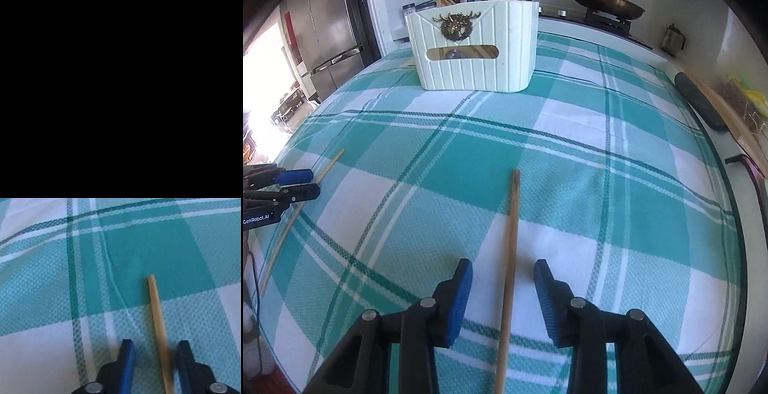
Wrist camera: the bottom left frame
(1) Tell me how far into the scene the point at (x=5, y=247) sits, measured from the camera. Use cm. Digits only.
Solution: 18.1
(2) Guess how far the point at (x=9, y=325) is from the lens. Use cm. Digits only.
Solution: 14.5
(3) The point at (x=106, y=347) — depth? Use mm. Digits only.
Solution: 130
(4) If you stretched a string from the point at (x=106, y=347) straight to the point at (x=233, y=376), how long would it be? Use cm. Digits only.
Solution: 8.0
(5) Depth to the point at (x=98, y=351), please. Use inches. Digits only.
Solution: 5.1
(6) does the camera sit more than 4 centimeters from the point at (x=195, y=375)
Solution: Yes
